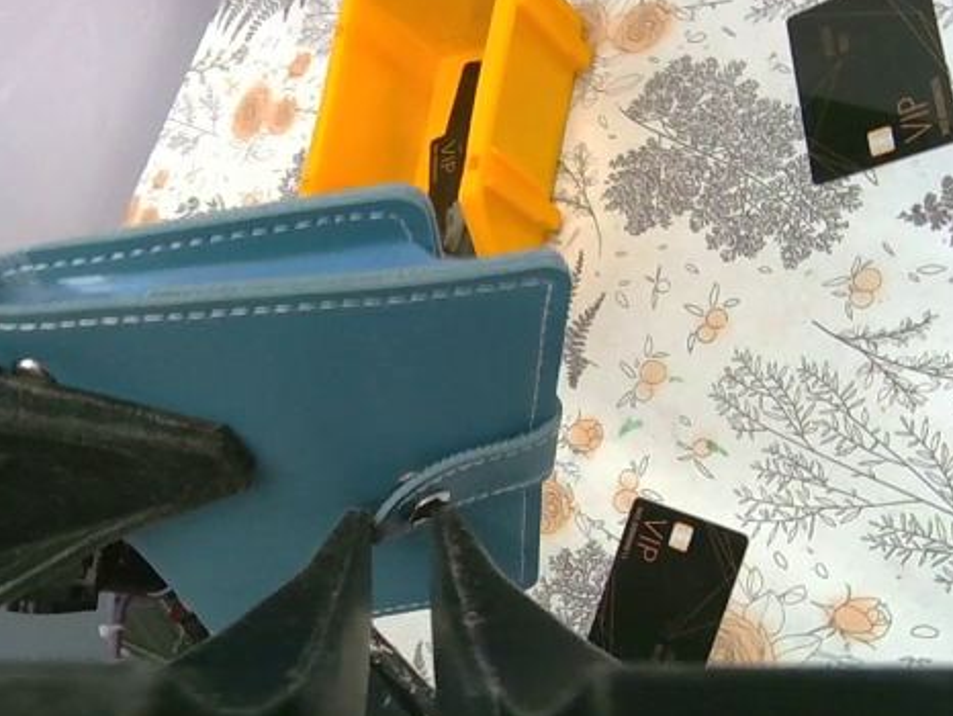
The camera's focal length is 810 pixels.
Which sideways move, left or right, lines the gripper up with the yellow bin near [442, 7]? right
In terms of the image's left and right, which way does the yellow bin near [442, 7] go to reach the black card near [866, 48]? right
i'm wondering: would 20 centimetres forward leave the fingertips short of the yellow bin near [442, 7]? (yes/no) Yes
